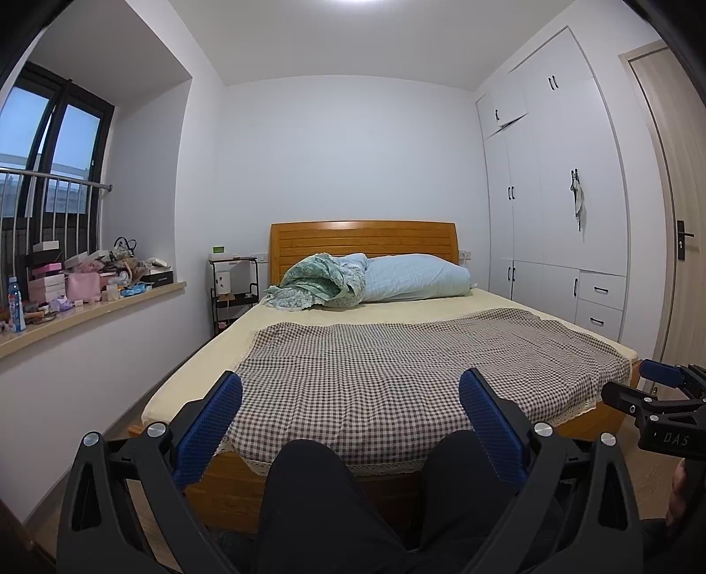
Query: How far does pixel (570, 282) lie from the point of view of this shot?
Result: 148.2 cm.
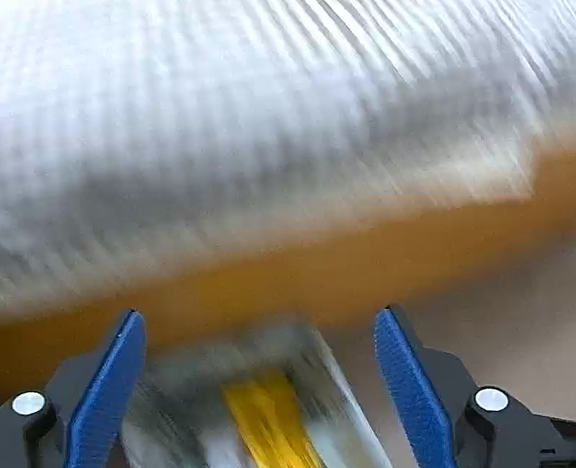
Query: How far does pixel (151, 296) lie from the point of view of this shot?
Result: 33.1 cm.
